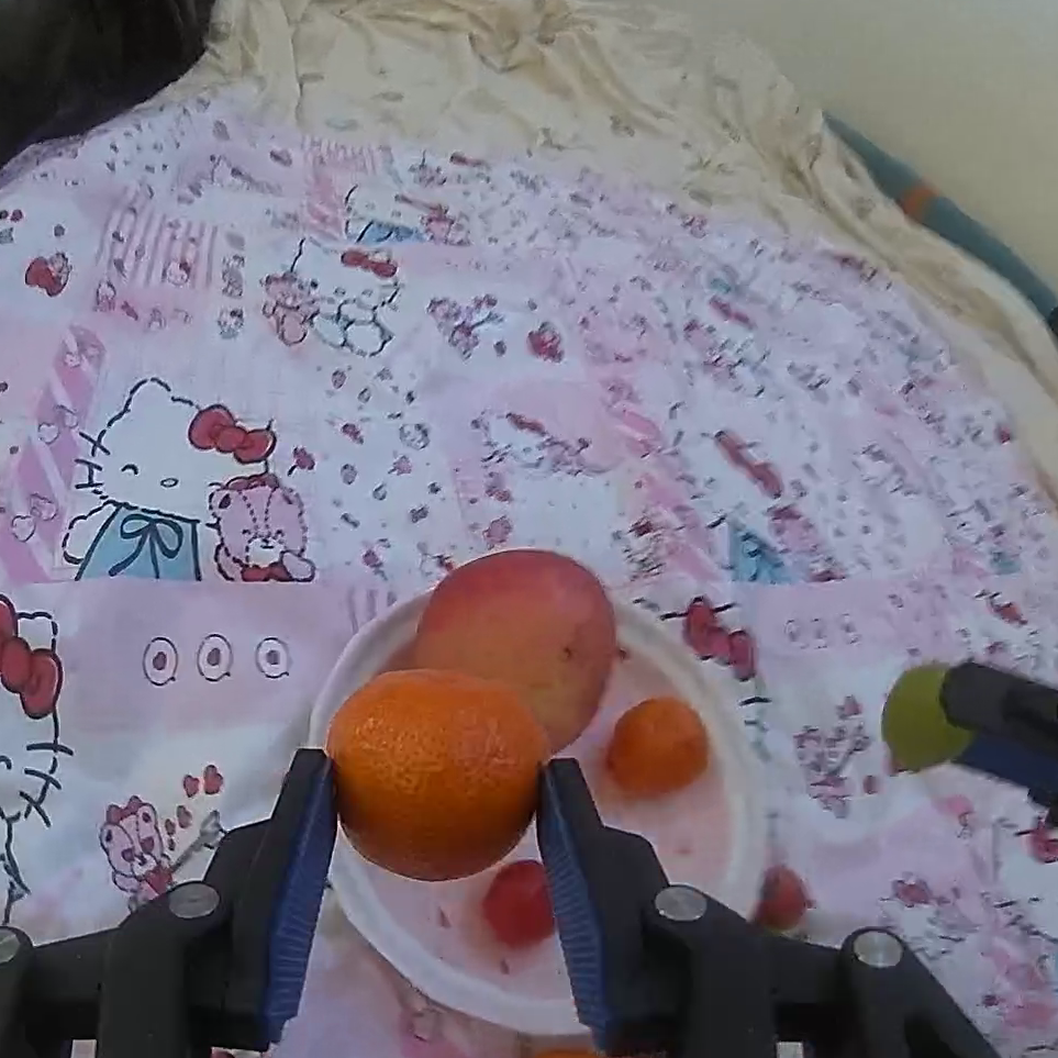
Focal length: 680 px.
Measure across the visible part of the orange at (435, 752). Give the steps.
Real span ≈ 3.9 cm
Endpoints: (404, 875), (456, 673)
Span in the image = sqrt((456 - 404)^2 + (875 - 673)^2) = 209 px
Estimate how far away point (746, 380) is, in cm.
47.1
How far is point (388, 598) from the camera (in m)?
0.290
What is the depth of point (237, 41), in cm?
75.3
